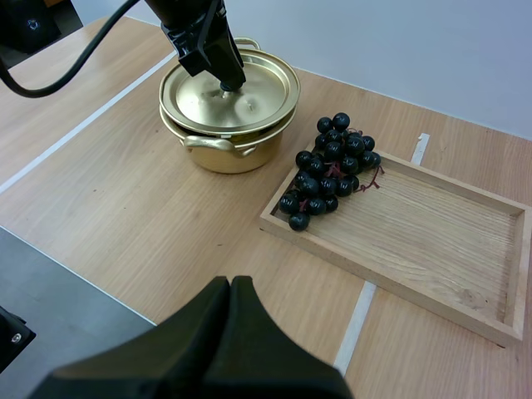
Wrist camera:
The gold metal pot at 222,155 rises 92 mm from the table.
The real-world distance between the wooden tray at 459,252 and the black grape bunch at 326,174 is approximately 164 mm.
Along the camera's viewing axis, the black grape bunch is 367 mm out.
